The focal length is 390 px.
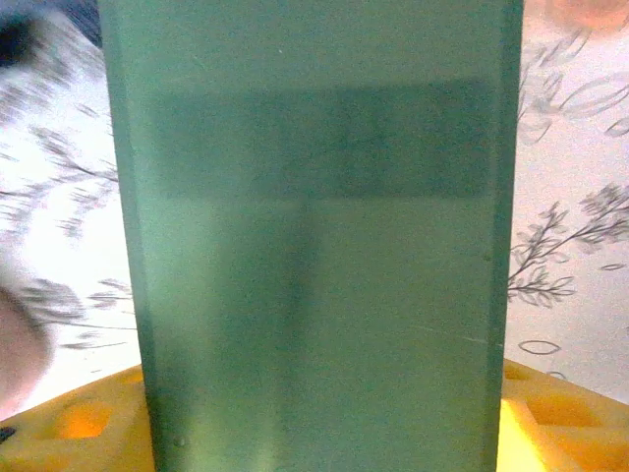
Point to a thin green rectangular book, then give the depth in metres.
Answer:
[314, 247], 0.057 metres

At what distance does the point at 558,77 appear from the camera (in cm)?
11.0

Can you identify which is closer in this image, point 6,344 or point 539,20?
point 539,20

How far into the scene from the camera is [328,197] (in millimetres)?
56

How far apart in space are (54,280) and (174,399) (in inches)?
4.20

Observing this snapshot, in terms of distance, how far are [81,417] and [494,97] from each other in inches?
3.19

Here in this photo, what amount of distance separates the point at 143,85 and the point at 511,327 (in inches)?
4.58

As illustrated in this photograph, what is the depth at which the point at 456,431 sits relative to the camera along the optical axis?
60 millimetres

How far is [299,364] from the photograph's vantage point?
0.061 meters

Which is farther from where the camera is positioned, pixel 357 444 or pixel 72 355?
pixel 72 355

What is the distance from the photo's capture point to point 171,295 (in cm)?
6.1

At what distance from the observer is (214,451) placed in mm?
65

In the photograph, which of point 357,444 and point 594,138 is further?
point 594,138

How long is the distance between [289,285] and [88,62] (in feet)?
0.414

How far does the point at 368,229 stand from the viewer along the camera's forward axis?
0.056m

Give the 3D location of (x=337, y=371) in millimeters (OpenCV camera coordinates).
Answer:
(3, 21, 60)

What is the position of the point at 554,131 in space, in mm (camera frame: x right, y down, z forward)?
(70, -31, 112)

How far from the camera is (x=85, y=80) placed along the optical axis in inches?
5.26
